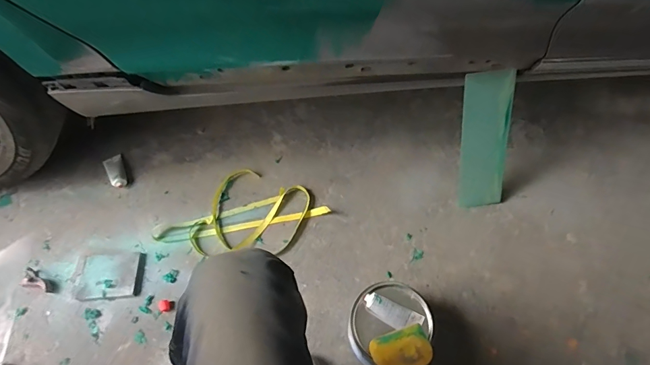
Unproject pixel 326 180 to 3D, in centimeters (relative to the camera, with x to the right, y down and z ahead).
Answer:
(0.4, -0.4, 95.9)

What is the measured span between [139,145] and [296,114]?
412 millimetres

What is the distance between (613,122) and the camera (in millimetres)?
1032

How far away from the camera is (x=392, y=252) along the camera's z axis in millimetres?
854

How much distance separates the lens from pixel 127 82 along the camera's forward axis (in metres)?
0.68

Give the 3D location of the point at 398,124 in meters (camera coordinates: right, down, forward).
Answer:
(0.196, -0.154, 1.043)

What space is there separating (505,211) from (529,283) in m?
0.17

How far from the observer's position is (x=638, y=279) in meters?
0.80

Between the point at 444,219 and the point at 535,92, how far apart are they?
0.48 m

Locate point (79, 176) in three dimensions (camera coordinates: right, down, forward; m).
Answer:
(-0.610, -0.016, 0.967)

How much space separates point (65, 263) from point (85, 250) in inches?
1.77

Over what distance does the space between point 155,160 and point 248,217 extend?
0.973 feet

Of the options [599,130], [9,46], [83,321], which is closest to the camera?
[9,46]

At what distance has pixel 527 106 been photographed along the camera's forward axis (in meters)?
1.06

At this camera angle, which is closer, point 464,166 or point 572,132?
point 464,166

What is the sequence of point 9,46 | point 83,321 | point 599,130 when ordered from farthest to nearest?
point 599,130, point 83,321, point 9,46

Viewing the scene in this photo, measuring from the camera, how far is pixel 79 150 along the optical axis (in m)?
0.96

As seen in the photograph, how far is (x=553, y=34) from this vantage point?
0.68 metres

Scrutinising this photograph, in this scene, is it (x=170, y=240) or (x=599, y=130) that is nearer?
(x=170, y=240)

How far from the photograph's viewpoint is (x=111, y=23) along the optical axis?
0.69 meters

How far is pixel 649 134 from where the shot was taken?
100.4 cm

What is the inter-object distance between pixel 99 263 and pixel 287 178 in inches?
17.74

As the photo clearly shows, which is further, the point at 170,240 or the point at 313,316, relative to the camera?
the point at 170,240
